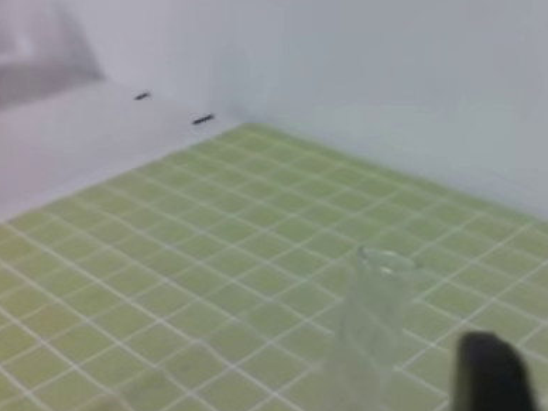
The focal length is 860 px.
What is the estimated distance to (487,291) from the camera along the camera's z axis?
706 mm

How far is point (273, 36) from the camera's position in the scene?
102.8cm

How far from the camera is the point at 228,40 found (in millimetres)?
1098

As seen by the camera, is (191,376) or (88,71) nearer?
(191,376)

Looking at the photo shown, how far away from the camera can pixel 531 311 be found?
67.6 cm

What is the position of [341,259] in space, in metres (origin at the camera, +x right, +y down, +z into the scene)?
(0.061, 0.049, 0.772)

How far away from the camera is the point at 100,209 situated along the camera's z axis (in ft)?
2.969

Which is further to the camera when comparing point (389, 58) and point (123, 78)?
point (123, 78)

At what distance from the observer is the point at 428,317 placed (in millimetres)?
679

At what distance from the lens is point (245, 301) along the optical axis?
0.722 m

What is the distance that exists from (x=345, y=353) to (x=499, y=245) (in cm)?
21.3

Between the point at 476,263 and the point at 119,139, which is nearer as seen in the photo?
the point at 476,263

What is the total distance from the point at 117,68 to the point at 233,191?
498 millimetres

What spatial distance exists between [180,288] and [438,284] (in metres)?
0.222

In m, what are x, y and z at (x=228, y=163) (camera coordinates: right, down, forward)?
(-0.053, -0.049, 0.997)

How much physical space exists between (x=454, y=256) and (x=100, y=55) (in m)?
0.790

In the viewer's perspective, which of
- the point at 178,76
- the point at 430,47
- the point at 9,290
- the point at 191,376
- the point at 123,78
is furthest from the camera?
the point at 123,78

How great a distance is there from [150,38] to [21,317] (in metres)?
0.607

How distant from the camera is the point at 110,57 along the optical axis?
1.337 m

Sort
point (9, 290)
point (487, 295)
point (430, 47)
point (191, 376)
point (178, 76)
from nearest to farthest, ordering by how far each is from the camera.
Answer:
point (191, 376)
point (487, 295)
point (9, 290)
point (430, 47)
point (178, 76)

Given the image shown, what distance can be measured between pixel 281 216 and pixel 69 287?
21.9 centimetres

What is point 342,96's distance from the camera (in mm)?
972

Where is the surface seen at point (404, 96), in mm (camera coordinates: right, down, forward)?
(137, -114, 898)
